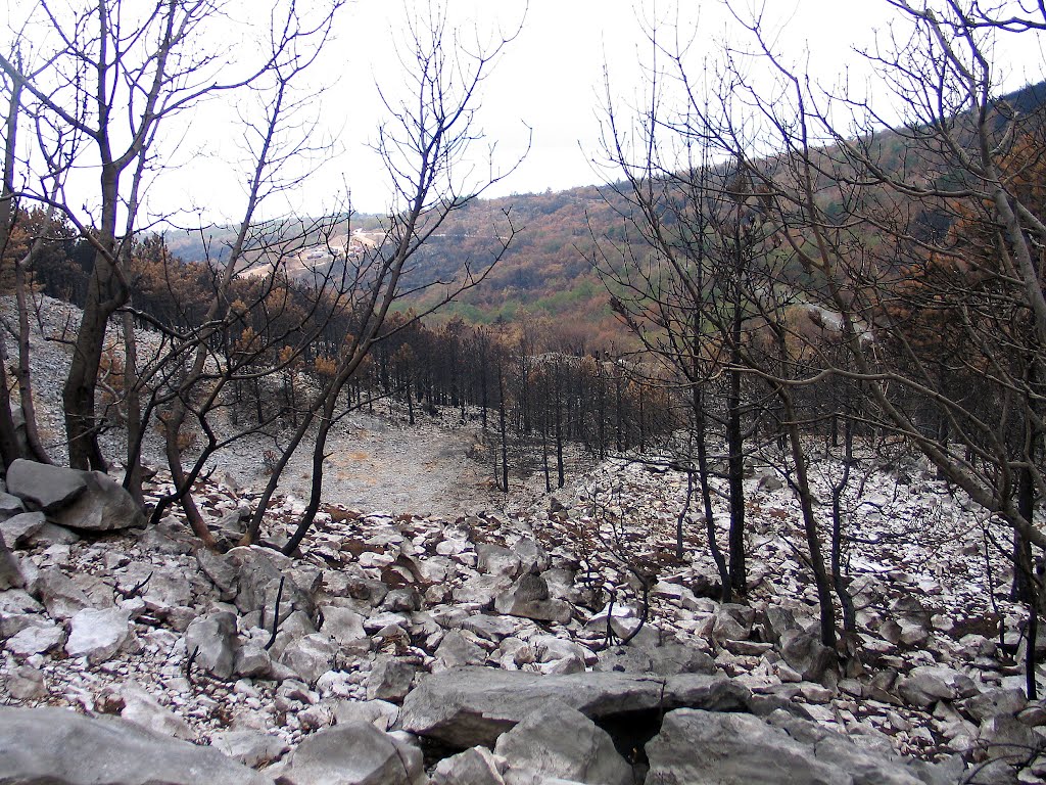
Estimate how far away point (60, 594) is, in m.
3.434
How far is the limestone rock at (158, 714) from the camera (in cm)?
264.3
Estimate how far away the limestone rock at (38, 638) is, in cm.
297.5
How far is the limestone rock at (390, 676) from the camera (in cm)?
339.3
